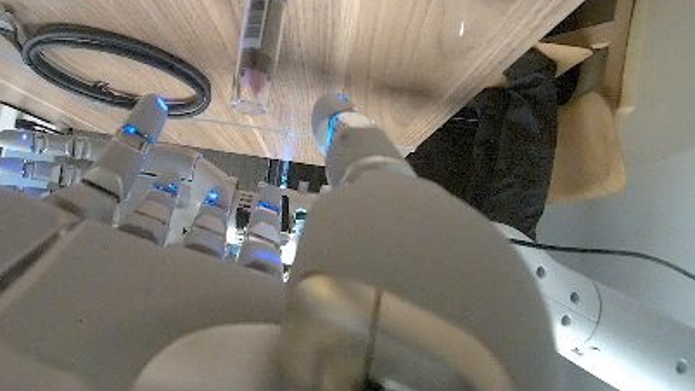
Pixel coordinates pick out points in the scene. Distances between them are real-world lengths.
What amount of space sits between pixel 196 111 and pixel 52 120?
43.1 cm

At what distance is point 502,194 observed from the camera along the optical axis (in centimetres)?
107.8

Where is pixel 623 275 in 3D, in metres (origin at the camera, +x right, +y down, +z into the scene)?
(0.703, 0.186, 1.196)

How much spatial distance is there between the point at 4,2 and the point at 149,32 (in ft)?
0.357

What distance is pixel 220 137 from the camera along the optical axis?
59.9 cm

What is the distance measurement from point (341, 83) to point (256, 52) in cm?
17.5

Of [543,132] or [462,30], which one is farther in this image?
[543,132]

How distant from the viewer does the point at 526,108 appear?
1.067 m

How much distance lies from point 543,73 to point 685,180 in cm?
37.3

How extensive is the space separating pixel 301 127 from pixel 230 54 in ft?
0.660

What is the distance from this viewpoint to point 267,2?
168mm

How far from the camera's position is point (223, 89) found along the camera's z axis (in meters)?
0.373

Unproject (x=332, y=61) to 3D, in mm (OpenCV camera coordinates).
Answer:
(-13, -97, 295)

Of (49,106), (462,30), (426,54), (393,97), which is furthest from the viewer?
(49,106)

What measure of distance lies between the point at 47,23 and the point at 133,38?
0.072 m

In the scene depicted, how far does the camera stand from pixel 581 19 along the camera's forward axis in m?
1.115

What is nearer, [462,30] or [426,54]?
[462,30]

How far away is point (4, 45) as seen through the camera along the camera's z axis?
1.012 ft

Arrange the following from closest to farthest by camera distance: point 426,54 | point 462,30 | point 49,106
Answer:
point 462,30 < point 426,54 < point 49,106

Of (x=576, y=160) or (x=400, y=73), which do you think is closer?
(x=400, y=73)

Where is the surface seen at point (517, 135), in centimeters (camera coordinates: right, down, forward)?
(41.8, -14.7, 107.2)

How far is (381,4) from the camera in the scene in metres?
0.218

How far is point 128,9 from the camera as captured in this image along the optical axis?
0.235 metres
